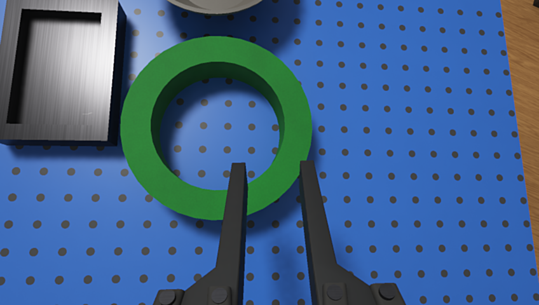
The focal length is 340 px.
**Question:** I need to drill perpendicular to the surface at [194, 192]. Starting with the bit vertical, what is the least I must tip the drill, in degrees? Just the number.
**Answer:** 0

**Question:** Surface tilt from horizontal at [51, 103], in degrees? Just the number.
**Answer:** 0

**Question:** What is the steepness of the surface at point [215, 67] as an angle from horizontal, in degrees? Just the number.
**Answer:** 90

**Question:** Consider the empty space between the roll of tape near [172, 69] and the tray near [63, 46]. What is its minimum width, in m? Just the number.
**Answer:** 0.009

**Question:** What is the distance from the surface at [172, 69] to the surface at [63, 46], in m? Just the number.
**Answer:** 0.073

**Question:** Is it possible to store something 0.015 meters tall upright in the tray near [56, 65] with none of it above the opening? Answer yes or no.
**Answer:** No

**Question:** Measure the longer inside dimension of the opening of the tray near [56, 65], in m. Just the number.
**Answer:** 0.071

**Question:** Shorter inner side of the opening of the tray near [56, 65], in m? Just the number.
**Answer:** 0.046

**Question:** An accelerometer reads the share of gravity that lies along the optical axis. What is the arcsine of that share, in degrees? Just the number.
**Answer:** 78

